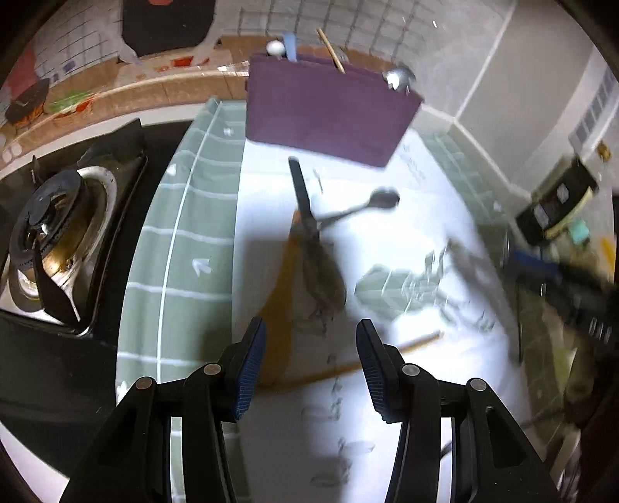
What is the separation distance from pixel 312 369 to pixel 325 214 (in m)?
0.132

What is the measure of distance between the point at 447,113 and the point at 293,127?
349 mm

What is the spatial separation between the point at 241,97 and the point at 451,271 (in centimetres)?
37.5

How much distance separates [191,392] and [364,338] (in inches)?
2.91

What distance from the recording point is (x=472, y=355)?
16.7 centimetres

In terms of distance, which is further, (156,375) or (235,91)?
(235,91)

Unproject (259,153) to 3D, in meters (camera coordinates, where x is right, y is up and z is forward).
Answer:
(-0.056, 0.117, 0.237)

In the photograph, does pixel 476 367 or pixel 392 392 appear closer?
pixel 392 392

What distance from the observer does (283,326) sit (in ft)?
0.502

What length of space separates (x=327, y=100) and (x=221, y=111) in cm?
16.5

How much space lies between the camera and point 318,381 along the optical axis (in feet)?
0.453

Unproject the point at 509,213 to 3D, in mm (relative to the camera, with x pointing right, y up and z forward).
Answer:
(316, 75, 275)

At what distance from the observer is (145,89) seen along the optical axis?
0.235 m

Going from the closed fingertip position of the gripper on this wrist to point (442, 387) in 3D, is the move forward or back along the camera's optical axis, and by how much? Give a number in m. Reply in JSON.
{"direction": "back", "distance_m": 0.063}

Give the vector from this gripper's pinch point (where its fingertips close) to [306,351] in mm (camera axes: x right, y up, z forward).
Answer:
(-2, -24, 17)

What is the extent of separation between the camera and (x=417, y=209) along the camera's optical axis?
9.72 inches

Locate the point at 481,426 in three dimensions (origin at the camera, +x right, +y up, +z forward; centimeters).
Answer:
(4.9, -4.8, 4.2)

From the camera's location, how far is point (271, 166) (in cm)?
23.0

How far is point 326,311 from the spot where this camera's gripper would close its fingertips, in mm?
36

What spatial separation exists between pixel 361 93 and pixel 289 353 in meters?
0.236

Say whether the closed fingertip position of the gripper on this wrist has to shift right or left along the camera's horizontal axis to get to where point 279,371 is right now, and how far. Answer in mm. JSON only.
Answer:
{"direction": "left", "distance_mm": 19}

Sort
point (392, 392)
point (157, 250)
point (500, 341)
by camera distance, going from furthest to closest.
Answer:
point (500, 341) > point (157, 250) > point (392, 392)

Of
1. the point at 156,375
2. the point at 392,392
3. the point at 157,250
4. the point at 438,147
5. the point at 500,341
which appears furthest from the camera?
the point at 438,147

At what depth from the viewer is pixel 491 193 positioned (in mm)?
296

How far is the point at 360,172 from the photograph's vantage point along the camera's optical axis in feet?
0.845

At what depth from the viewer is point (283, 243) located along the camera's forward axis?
0.610 feet

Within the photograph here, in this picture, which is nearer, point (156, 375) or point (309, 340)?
point (156, 375)
